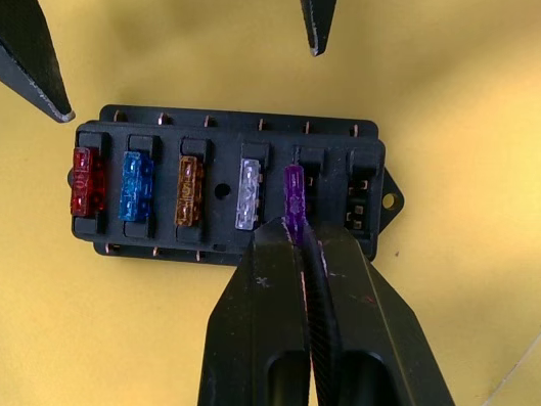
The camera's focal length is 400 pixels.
[request] camera to the red translucent fuse near (86, 181) distance pls
Report lengths in mm. Leave out the unit.
[reply] 118
[request] How far into the scene is the spot at (256, 297), counting from the camera (mm)? Leave out the unit.
[reply] 66
[request] What's the distance between the spot at (201, 16) and the purple translucent fuse near (295, 191) (mm)? Leave out the unit.
[reply] 79
[request] Kindly provide the distance between the spot at (13, 308) and the red translucent fuse near (86, 181). Report lengths in mm. Leave out the unit.
[reply] 72
[request] Which is nearer to us in this shot, the spot at (13, 308) or the purple translucent fuse near (295, 191)?
[reply] purple translucent fuse near (295, 191)
